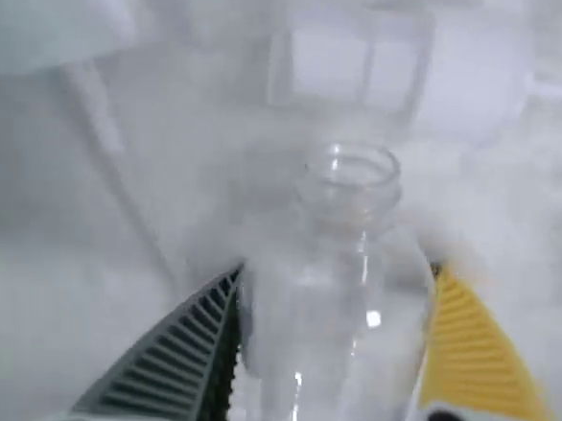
Measured from the camera, the closer of the spot at pixel [105, 128] and the spot at pixel [456, 69] is the spot at pixel [456, 69].
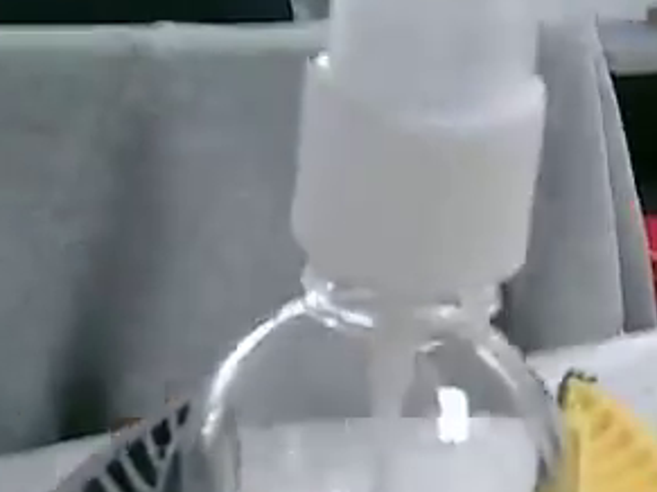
Measured from the camera, the closer of the spot at pixel [617, 278] and the spot at pixel [66, 240] is the spot at pixel [66, 240].
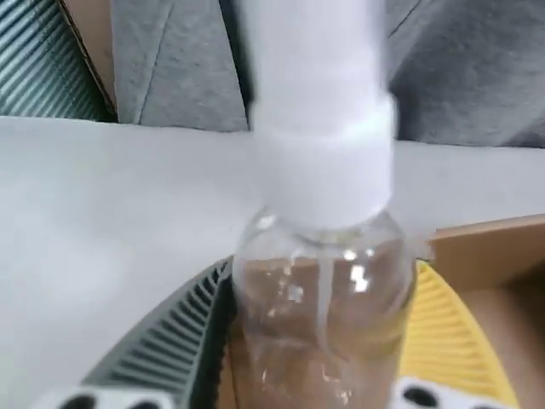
Measured from the camera, the closer of the spot at pixel [63, 271] and the spot at pixel [216, 328] is the spot at pixel [216, 328].
